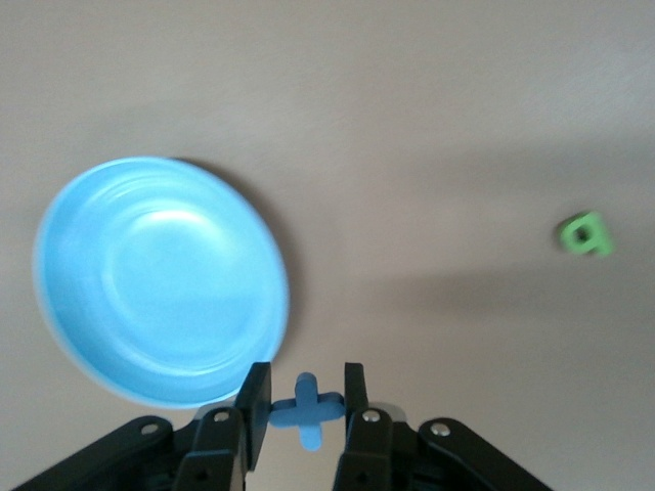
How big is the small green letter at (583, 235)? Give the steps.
Real size ~ 2.9 cm
Edge pixels: (575, 215), (591, 253)
Size in the image = sqrt((591 - 575)**2 + (253 - 215)**2) = 41 px
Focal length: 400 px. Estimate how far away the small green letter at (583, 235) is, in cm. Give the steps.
Distance from the camera = focal length * real size / size in the image = 400 * 2.9 / 41 = 28.3 cm
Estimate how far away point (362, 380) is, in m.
0.144
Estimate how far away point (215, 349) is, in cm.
32.4
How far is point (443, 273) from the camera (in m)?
0.290
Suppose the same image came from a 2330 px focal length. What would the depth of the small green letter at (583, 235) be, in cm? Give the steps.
Distance from the camera = focal length * real size / size in the image = 2330 * 2.9 / 41 = 164.8 cm
